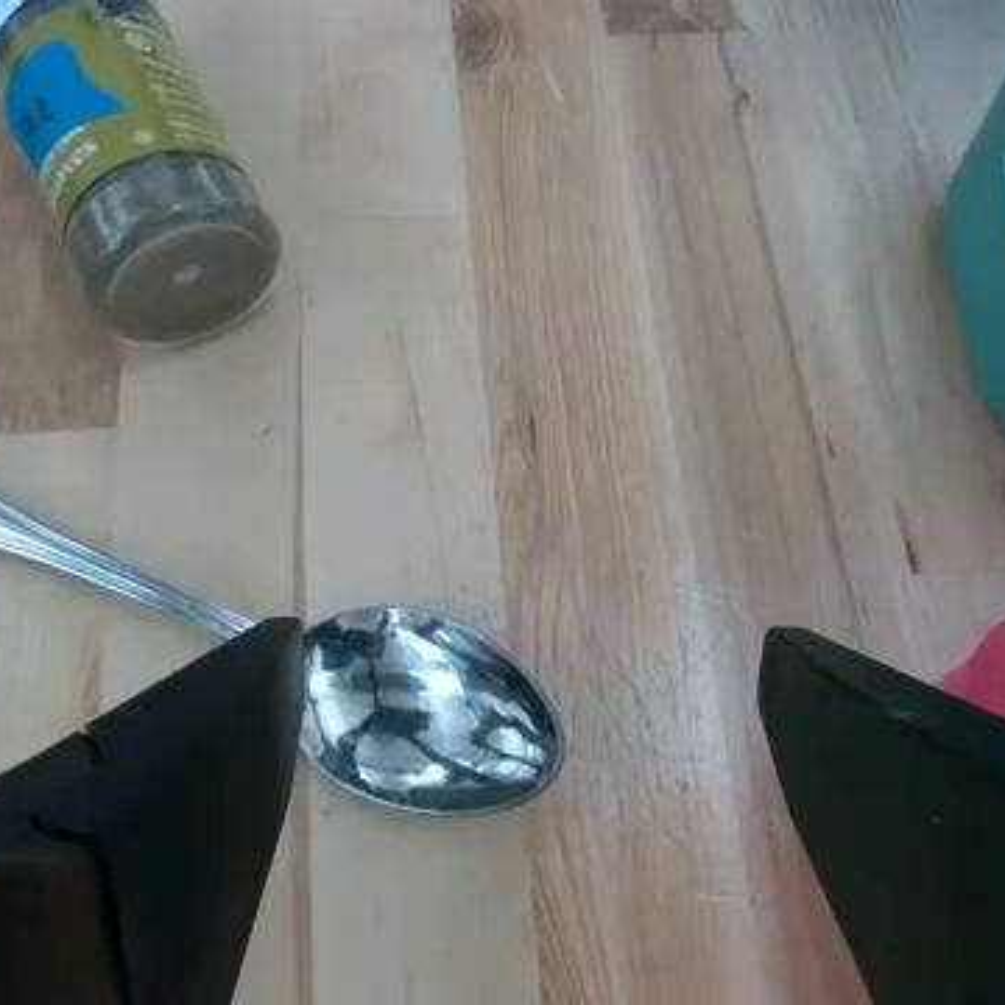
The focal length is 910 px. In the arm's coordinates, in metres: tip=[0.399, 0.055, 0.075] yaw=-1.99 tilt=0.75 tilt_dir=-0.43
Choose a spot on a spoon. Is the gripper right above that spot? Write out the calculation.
Spoon: pixel (431, 721)
Where the gripper would land: (504, 737)
Offset right in the picture ≈ -0.013 m
Offset up in the picture ≈ 0.003 m
Picture right, in the arm's axes = (cos(yaw), sin(yaw)) = (cos(-1.99), sin(-1.99)) = (-0.407, -0.913)
Picture up, in the arm's axes = (-sin(yaw), cos(yaw)) = (0.913, -0.407)
Move = offset right · picture right + offset up · picture up = -0.013 · (-0.407, -0.913) + 0.003 · (0.913, -0.407) = (0.008, 0.011) m
New position = tip + move = (0.399, 0.055) + (0.008, 0.011) = (0.407, 0.066) m
Length of the move = √(0.008² + 0.011²) = 0.014 m
Lined up (within 0.02 m)? 0.014 < 0.02, so yes
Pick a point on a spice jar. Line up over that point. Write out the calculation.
Spice jar: pixel (168, 235)
Where the gripper would land: (504, 737)
Offset right in the picture ≈ -0.069 m
Offset up in the picture ≈ 0.096 m
Picture right, in the arm's axes = (cos(yaw), sin(yaw)) = (cos(-1.99), sin(-1.99)) = (-0.407, -0.913)
Picture up, in the arm's axes = (-sin(yaw), cos(yaw)) = (0.913, -0.407)
Move = offset right · picture right + offset up · picture up = -0.069 · (-0.407, -0.913) + 0.096 · (0.913, -0.407) = (0.116, 0.024) m
New position = tip + move = (0.399, 0.055) + (0.116, 0.024) = (0.515, 0.079) m
Length of the move = √(0.116² + 0.024²) = 0.118 m
Lined up before moving (within 0.02 m)? 0.118 ≥ 0.02, so no
